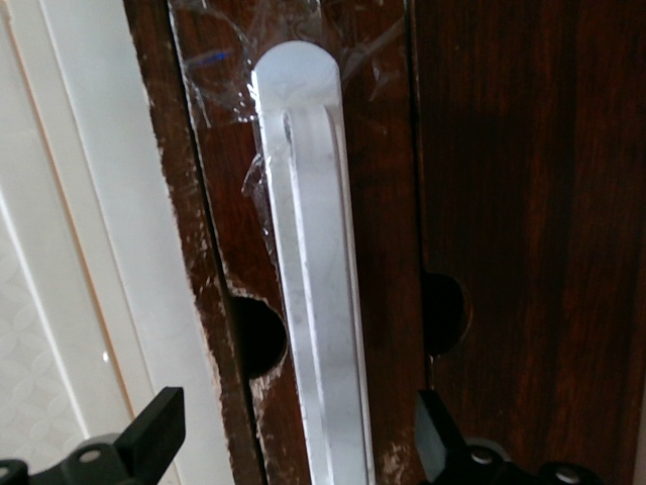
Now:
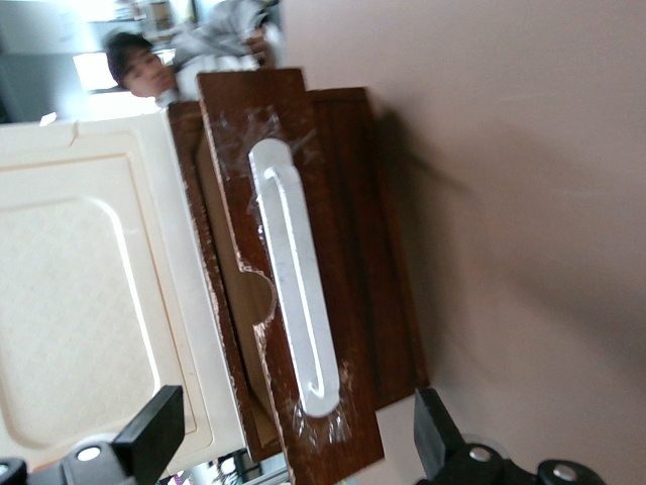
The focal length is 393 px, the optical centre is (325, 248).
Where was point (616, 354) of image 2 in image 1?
out of view
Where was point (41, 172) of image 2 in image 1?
out of view
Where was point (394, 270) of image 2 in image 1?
[608, 351]
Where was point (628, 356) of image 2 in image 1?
out of view
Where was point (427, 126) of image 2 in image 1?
out of view
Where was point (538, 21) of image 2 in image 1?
out of view
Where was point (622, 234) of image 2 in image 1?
out of view
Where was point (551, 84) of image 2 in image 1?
out of view
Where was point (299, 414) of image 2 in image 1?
out of view
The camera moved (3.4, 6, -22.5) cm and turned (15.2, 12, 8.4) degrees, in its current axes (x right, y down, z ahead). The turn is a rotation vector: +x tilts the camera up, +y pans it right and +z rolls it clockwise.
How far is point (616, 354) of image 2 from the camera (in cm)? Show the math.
Match in image 1: out of view, so can't triangulate
Depth by eye ≈ 24.0 cm
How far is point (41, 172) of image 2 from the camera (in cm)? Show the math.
Match in image 1: out of view, so can't triangulate
Depth by eye ≈ 32.2 cm
